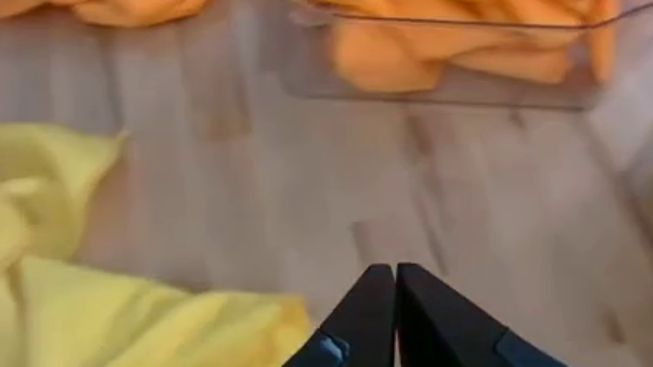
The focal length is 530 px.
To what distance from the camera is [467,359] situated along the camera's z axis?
67mm

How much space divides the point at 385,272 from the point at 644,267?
267mm

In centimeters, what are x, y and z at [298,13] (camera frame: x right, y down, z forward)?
(-2.0, -12.5, 39.7)

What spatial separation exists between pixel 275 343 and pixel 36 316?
127mm

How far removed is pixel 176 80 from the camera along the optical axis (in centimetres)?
38.6

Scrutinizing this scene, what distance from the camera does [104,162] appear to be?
33.7 centimetres

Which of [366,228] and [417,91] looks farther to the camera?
[417,91]

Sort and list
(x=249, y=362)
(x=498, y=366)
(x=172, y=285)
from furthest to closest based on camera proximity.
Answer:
1. (x=172, y=285)
2. (x=249, y=362)
3. (x=498, y=366)

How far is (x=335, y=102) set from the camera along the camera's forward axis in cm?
36.7

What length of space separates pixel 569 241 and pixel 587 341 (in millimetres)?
60

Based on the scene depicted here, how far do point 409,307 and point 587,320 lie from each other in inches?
9.61

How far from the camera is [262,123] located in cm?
36.3

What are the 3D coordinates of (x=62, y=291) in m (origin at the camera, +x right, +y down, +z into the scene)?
(-0.144, 0.059, 0.294)

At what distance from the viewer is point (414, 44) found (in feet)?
1.101

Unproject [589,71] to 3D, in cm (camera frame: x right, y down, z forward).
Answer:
(18.5, -7.8, 36.2)

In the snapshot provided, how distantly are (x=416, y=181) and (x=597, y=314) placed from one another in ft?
0.430

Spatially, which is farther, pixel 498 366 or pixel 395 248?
pixel 395 248

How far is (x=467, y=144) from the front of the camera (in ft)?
1.130

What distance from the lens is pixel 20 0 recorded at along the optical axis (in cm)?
40.7

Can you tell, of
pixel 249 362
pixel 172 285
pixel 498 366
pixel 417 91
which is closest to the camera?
pixel 498 366

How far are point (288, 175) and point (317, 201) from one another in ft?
0.088

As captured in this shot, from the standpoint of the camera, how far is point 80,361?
0.275m
